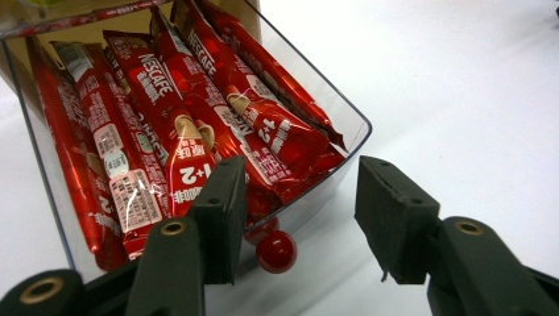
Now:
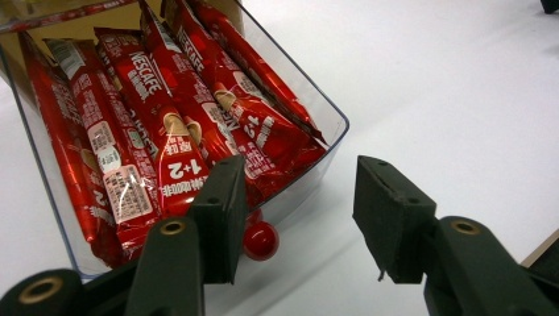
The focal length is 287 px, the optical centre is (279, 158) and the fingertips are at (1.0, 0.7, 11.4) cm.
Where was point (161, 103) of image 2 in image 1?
[172, 106]
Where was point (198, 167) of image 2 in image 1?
[210, 172]
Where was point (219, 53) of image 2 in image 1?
[232, 56]
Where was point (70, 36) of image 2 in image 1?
[78, 39]
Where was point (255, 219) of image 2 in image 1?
[271, 228]
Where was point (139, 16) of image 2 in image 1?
[148, 20]
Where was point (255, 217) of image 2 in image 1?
[271, 226]
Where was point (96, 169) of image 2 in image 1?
[102, 173]
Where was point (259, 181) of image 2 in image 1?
[274, 187]
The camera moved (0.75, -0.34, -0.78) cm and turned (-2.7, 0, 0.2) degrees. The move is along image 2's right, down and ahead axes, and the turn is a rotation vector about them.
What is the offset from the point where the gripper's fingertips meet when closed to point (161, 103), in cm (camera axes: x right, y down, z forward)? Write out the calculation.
In image 1: (172, 106)
Lens distortion: small
With the camera's turn undone = (172, 106) rotated by (2.7, 0, -0.2) degrees = (171, 92)
Disparity in y = 92 - 103 = -11 px
Pixels from centre = 92 - 158 = -66 px
Depth = (focal length × move down - pixels from centre × move ahead) / disparity = (287 × (-0.34) - (-66) × (-0.78)) / (-11) = (-97.58 - 51.48) / (-11) = -149.06 / (-11) = 13.6 cm
Right of the camera = (x - centre x) × depth / focal length = (161 - 279) × 13.6 / 287 = -5.6 cm
Down from the camera = (y - centre y) × depth / focal length = (103 - 158) × 13.6 / 287 = -2.6 cm
From the fingertips = (right, down, depth) - fingertips = (-5.6, -2.6, 13.6) - (1.0, 0.7, 11.4) = (-6.6, -3.3, 2.2) cm
Would closing now pinch that exact spot? no
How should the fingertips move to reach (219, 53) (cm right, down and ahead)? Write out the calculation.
In image 1: (232, 56)
Lens distortion: small
With the camera's turn undone = (232, 56) rotated by (2.7, 0, -0.2) degrees = (231, 41)
Disparity in x = 231 - 219 = 12 px
Pixels from centre = 231 - 279 = -48 px
Depth = (focal length × move right - pixels from centre × move ahead) / disparity = (287 × 0.75 - (-48) × (-0.78)) / 12 = (215.25 - 37.44) / 12 = 177.81 / 12 = 14.8 cm
Right of the camera = (x - centre x) × depth / focal length = (219 - 279) × 14.8 / 287 = -3.1 cm
Down from the camera = (y - centre y) × depth / focal length = (53 - 158) × 14.8 / 287 = -5.4 cm
From the fingertips = (right, down, depth) - fingertips = (-3.1, -5.4, 14.8) - (1.0, 0.7, 11.4) = (-4.1, -6.1, 3.4) cm
Would closing now pinch that exact spot? no
